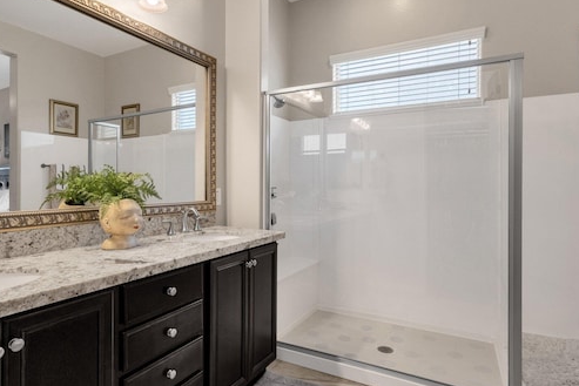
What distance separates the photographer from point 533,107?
8.23ft

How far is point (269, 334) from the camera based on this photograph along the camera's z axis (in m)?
1.97

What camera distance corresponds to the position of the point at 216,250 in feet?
4.87

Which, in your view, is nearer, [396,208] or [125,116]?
[125,116]

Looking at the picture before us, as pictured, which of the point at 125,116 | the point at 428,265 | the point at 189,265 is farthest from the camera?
the point at 428,265

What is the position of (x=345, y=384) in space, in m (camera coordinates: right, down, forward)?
(0.32, 1.11, 2.06)

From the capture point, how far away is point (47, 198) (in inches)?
54.5

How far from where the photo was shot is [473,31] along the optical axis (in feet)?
8.79

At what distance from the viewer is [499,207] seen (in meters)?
2.23

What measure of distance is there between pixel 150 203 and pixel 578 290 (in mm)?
2836

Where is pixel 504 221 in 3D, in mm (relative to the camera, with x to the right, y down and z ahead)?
(1286, 165, 2162)

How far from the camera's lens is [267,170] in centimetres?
242

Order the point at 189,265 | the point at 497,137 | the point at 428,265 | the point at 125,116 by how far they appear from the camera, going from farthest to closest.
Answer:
the point at 428,265
the point at 497,137
the point at 125,116
the point at 189,265

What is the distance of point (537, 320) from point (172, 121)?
2846 millimetres

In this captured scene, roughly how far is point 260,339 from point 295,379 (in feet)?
1.34

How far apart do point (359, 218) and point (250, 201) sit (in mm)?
1002

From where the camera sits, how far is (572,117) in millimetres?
2419

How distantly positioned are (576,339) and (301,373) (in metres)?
1.86

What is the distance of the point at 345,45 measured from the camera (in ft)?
10.2

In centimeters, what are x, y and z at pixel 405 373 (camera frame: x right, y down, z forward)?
(65, 103, 204)

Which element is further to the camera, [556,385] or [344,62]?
[344,62]

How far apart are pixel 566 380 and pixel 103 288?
2.27m
